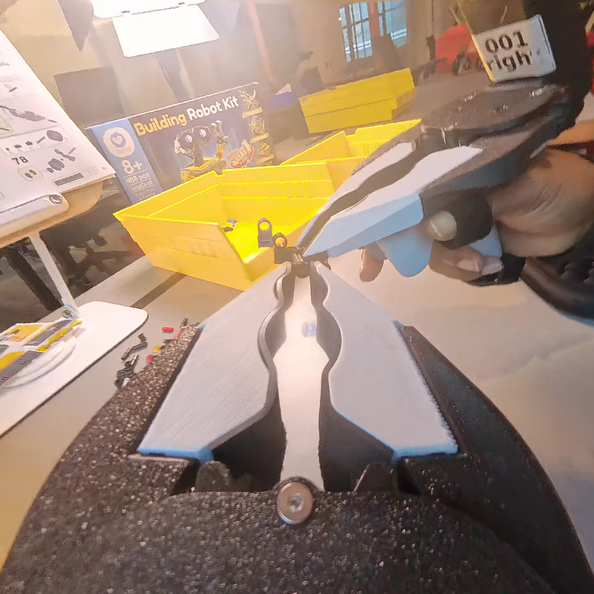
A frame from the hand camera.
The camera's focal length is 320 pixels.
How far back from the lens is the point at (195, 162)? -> 62.4 centimetres
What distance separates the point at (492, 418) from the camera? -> 6.9 centimetres
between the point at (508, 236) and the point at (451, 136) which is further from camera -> the point at (508, 236)
